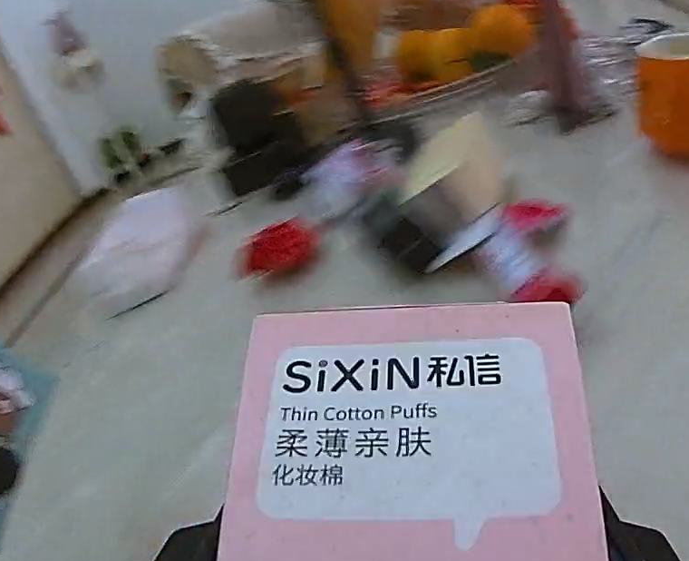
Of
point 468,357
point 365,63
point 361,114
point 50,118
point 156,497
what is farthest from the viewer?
point 50,118

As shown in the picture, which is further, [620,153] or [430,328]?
[620,153]

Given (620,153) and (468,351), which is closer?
(468,351)

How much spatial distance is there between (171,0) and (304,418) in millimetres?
3460

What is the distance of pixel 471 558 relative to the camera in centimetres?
7.1

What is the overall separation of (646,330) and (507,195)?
185 millimetres

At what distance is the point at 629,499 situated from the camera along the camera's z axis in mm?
176

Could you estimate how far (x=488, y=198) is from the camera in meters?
0.34

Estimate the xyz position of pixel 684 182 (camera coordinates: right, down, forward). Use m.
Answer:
(0.225, -0.071, 0.320)

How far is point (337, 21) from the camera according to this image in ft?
2.26

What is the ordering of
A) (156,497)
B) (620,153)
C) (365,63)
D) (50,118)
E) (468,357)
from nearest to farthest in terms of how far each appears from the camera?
(468,357) → (156,497) → (620,153) → (365,63) → (50,118)

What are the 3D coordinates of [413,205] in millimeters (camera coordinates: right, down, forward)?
(42, -46, 337)

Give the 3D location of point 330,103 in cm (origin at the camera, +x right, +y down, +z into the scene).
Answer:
(-2.1, -22.4, 67.9)

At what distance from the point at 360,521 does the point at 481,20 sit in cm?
59.5

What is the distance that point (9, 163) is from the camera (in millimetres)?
2977

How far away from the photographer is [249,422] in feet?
0.30

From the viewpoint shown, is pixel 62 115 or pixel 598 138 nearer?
pixel 598 138

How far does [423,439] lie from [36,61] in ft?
12.70

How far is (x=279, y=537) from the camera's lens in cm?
7.9

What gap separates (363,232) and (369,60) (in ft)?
1.71

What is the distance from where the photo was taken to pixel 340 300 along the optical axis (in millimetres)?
375

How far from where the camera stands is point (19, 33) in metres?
2.91

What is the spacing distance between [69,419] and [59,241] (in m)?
3.30
